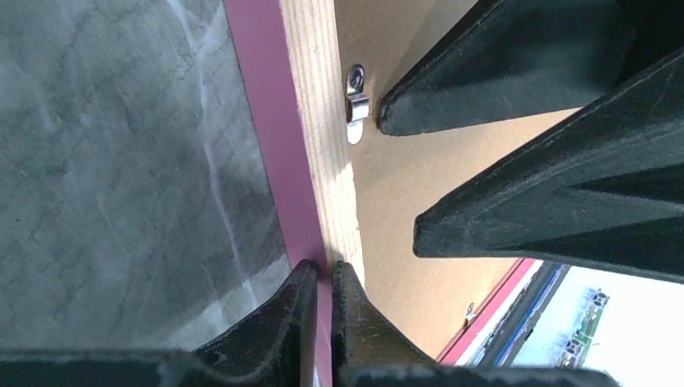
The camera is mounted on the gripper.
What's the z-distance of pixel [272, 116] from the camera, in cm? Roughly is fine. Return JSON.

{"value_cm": 12}

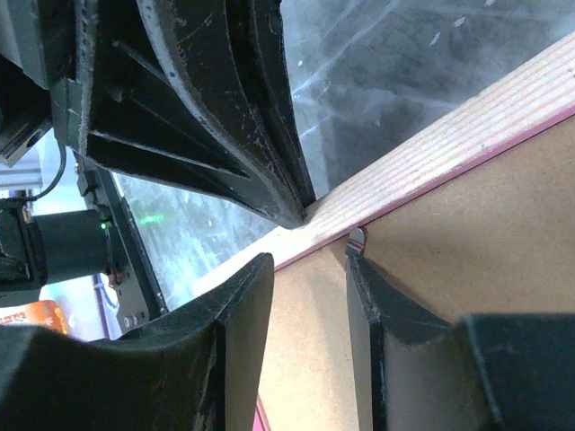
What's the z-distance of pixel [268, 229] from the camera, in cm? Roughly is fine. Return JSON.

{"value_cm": 21}

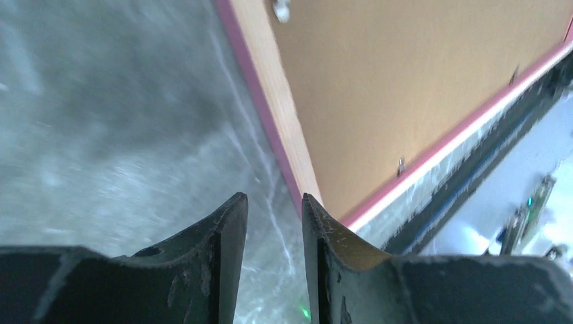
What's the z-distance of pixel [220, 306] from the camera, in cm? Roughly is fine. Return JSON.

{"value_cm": 9}

